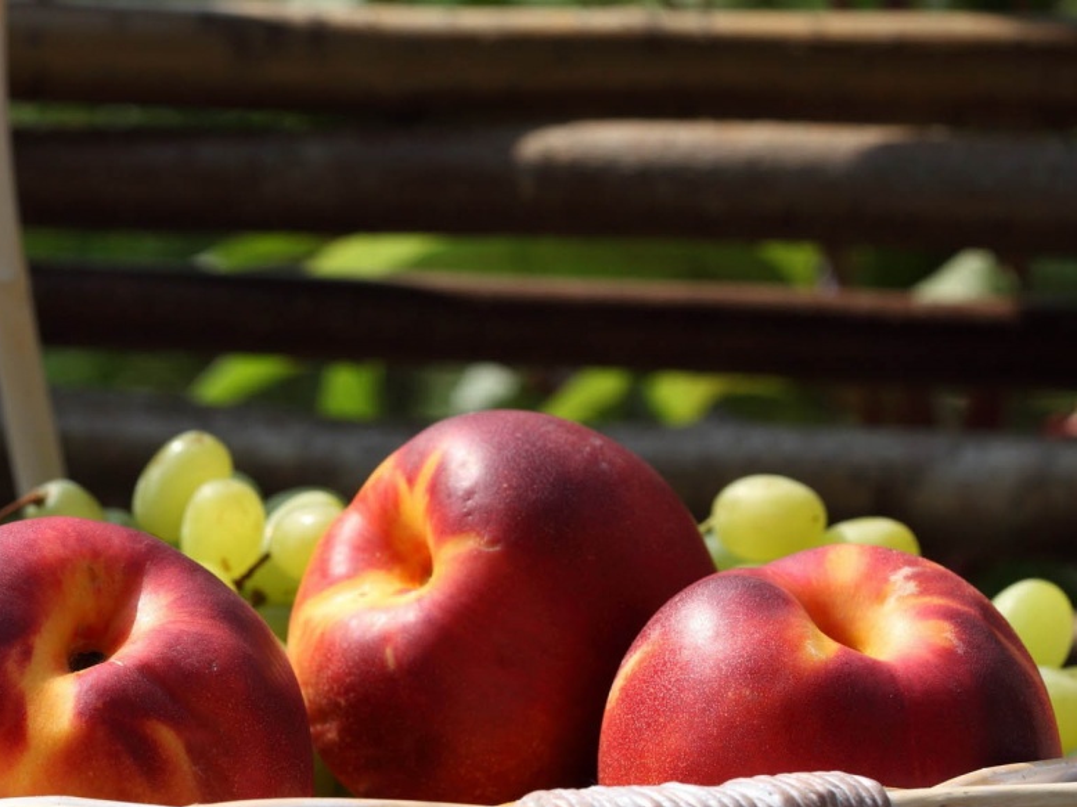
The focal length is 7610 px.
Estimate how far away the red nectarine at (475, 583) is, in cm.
113.7
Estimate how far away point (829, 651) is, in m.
1.100
